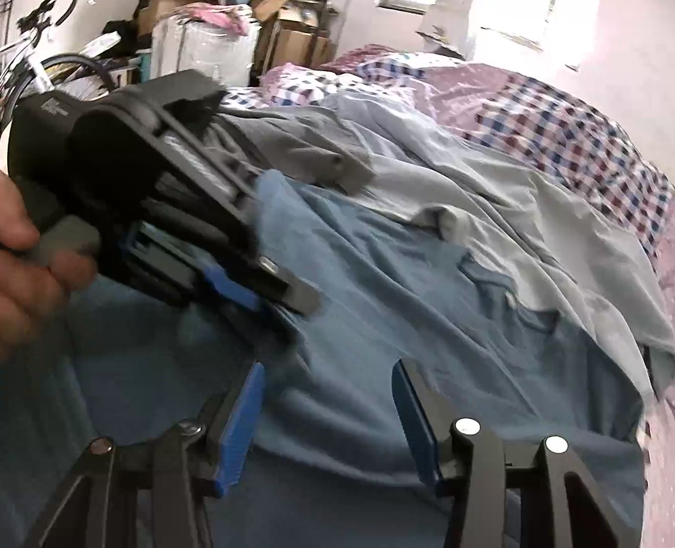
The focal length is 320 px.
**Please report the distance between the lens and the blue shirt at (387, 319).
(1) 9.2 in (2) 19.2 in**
1

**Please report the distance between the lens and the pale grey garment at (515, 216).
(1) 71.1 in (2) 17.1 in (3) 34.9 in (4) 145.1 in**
2

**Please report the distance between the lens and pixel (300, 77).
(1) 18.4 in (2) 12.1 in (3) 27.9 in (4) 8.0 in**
3

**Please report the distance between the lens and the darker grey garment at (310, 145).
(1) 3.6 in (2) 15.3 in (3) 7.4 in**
2

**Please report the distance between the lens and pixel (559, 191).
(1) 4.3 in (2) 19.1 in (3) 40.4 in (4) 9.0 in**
2

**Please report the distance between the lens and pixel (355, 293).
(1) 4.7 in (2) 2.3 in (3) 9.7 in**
3

